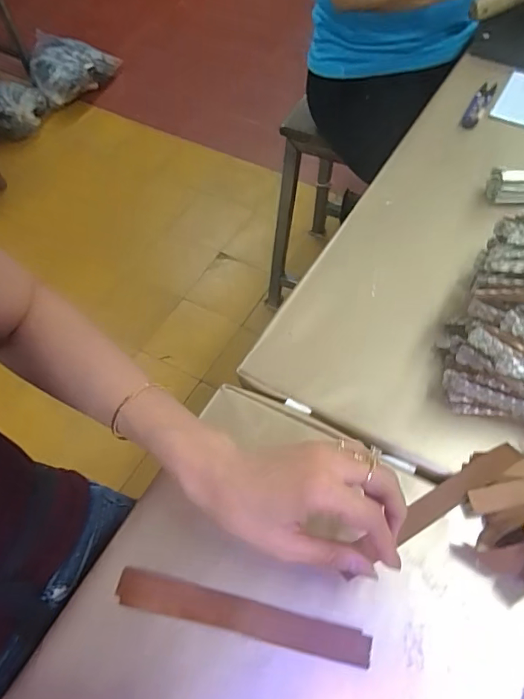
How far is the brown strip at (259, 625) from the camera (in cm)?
32.2
